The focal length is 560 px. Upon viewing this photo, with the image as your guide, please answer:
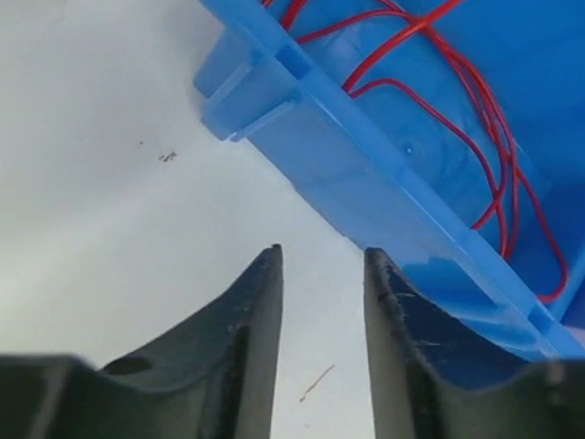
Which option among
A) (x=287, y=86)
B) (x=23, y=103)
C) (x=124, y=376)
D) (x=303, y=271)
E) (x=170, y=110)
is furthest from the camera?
(x=303, y=271)

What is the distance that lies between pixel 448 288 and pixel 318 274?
0.232 feet

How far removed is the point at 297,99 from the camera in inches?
7.51

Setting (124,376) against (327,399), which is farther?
(327,399)

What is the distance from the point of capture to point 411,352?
0.080 metres

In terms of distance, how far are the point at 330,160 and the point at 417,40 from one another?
0.447 ft

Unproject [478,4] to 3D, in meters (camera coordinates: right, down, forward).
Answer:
(0.102, -0.118, 0.294)

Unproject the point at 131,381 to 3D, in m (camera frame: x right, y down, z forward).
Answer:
(-0.020, 0.020, 0.070)

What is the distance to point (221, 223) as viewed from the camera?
0.930ft

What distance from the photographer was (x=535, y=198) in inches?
13.49

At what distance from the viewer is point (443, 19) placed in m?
0.313

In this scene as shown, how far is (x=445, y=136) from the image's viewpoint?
1.088ft

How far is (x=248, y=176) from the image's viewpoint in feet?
0.950

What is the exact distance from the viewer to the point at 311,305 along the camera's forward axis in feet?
0.980

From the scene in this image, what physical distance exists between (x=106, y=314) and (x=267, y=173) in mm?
104

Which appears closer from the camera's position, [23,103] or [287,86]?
[287,86]

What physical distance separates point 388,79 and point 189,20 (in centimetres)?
11.5

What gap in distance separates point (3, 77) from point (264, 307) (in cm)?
20.5

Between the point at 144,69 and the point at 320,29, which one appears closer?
the point at 144,69

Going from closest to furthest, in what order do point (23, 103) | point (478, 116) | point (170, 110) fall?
1. point (23, 103)
2. point (170, 110)
3. point (478, 116)

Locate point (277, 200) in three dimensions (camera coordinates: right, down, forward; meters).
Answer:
(-0.008, -0.010, 0.295)

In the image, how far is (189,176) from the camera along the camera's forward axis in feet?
0.914

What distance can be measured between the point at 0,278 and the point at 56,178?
0.160ft
